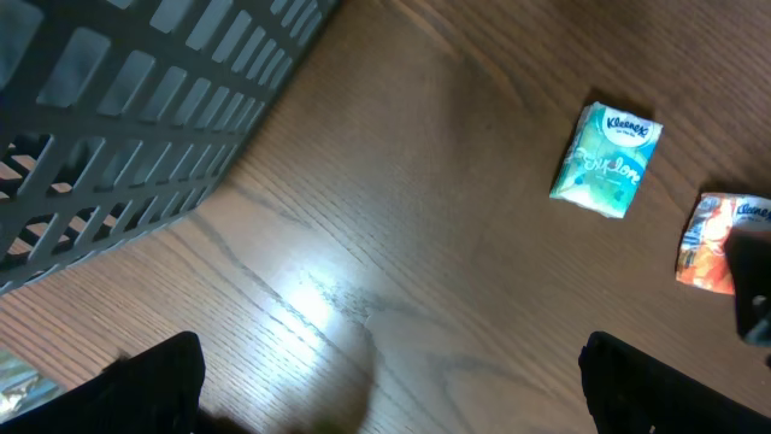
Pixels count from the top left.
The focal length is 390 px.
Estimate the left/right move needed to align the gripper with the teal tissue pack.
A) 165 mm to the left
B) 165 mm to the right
B

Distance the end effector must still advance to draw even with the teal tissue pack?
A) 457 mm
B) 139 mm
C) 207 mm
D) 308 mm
C

